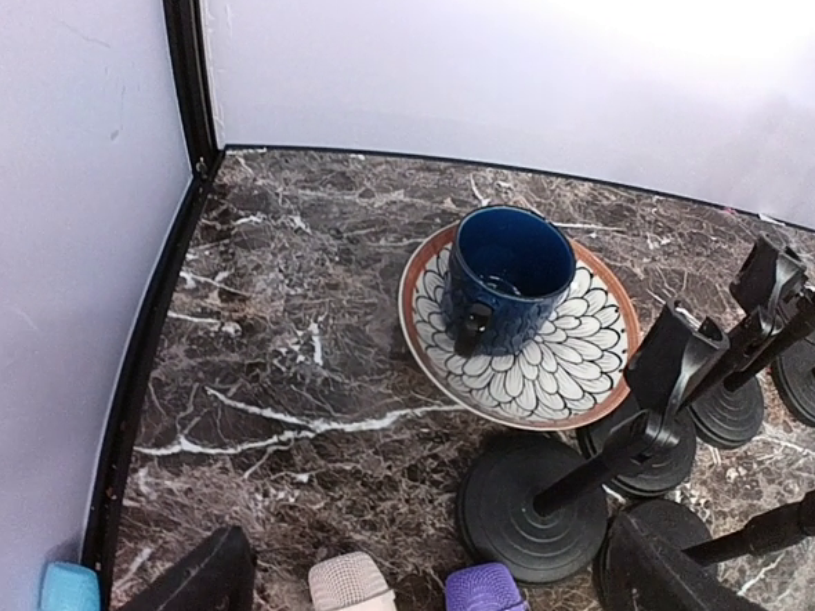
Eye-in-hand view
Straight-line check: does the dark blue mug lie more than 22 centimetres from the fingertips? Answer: yes
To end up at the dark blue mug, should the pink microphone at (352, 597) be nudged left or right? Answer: right
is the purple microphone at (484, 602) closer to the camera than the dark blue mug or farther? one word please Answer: closer
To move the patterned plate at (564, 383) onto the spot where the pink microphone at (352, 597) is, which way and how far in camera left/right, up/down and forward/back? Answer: left: 15.2 centimetres, down: 9.5 centimetres, back: 14.3 centimetres
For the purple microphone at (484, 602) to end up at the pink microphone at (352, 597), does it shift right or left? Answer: left
